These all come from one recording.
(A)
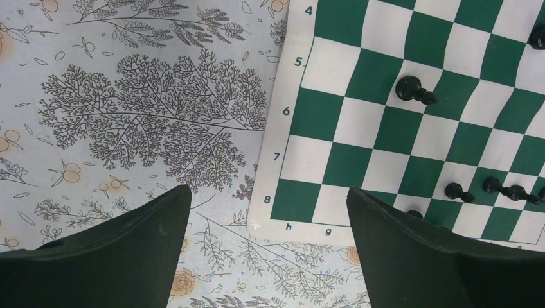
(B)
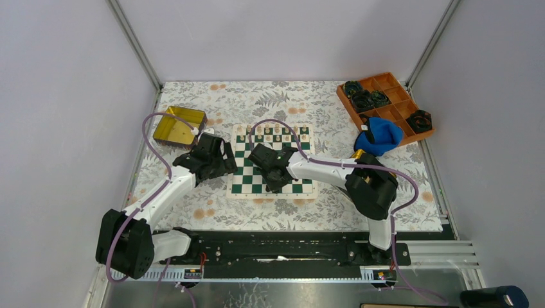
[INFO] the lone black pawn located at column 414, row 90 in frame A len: 1.2 inches
